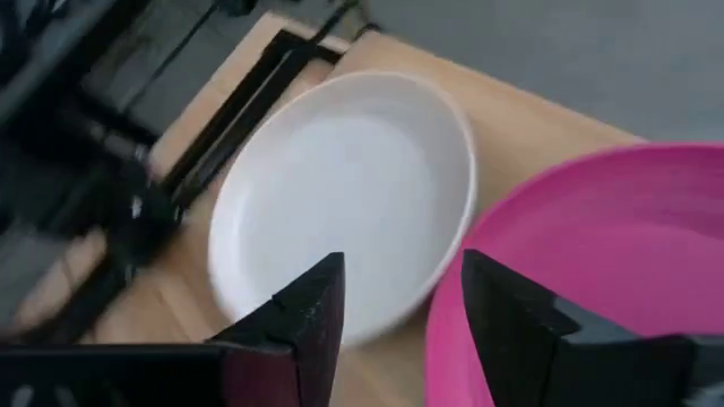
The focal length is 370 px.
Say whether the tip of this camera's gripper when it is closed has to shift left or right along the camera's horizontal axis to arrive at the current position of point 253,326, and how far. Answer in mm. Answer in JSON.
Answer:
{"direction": "left", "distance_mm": 30}

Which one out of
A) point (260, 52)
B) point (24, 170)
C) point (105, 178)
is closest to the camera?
point (24, 170)

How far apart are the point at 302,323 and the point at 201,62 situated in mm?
2568

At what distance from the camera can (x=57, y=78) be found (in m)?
0.641

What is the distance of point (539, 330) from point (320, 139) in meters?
0.237

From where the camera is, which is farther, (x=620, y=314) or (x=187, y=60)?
(x=187, y=60)

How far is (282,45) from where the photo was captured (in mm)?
577

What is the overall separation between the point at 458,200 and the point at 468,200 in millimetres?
18

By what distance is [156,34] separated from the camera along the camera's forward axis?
264.9cm

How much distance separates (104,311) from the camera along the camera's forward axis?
54.0 cm

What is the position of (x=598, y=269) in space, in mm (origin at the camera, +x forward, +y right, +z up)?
(163, 103, -30)

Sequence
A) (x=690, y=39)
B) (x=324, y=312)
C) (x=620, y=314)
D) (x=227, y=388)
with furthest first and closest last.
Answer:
(x=690, y=39)
(x=620, y=314)
(x=324, y=312)
(x=227, y=388)

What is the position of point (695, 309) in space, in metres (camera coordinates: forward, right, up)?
(0.143, 0.129, -0.042)

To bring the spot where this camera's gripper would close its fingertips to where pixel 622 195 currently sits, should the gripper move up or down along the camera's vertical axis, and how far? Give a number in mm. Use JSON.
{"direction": "up", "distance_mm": 22}

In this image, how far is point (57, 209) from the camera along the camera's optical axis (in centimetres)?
42.4

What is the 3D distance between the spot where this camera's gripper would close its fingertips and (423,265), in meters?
0.103

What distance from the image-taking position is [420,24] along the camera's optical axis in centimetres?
164.9

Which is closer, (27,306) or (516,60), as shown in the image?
(27,306)

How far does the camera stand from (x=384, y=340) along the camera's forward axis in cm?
20.9

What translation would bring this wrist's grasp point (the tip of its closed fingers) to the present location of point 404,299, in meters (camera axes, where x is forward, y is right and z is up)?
(0.091, 0.008, -0.034)

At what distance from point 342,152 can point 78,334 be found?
1.769ft

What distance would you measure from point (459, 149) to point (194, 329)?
41.9 cm

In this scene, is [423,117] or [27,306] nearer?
[423,117]

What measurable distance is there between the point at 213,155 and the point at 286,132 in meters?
0.343

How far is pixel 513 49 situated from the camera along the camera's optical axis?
1391 millimetres

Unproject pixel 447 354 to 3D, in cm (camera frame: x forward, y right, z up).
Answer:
(15.9, 3.4, -6.6)

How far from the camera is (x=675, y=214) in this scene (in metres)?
0.154
